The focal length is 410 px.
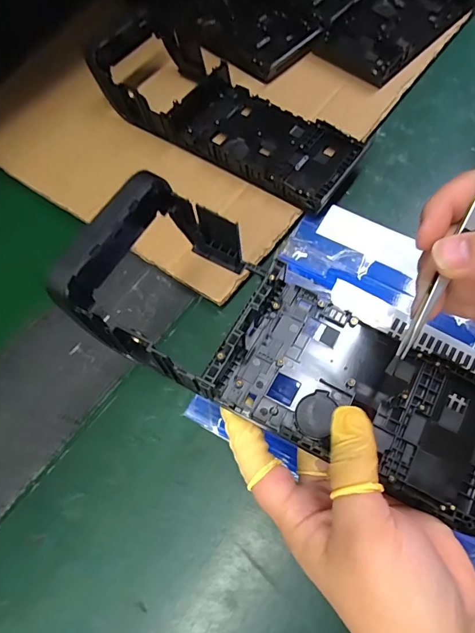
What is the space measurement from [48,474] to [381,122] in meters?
0.366

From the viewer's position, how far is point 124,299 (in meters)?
0.308

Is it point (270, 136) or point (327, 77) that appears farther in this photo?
point (327, 77)

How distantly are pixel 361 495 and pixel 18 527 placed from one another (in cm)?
20.9

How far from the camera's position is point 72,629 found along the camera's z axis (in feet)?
0.721

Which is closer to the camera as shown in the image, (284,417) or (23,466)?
(284,417)

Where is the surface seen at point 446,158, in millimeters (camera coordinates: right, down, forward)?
(182, -132, 339)

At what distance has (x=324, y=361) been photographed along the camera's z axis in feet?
0.664

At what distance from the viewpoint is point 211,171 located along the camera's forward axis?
34.9 centimetres

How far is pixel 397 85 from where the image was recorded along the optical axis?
1.183 ft

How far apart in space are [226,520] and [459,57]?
46.3 cm

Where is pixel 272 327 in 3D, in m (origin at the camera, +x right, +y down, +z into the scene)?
(0.021, 0.008, 0.213)

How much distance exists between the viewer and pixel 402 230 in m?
0.304

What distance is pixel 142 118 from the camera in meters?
0.367

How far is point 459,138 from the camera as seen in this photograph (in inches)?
13.79

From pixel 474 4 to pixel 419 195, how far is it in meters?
0.245

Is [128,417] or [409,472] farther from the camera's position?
[128,417]

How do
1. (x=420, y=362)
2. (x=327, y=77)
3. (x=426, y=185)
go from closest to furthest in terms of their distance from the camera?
(x=420, y=362) → (x=426, y=185) → (x=327, y=77)

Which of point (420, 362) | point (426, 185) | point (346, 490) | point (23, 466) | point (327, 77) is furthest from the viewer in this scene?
point (327, 77)

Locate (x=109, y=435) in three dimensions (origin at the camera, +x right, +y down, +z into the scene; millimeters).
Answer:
(-76, 77, 263)

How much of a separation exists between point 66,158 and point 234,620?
1.203ft

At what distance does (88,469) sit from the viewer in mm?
256

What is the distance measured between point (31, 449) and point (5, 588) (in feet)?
0.248
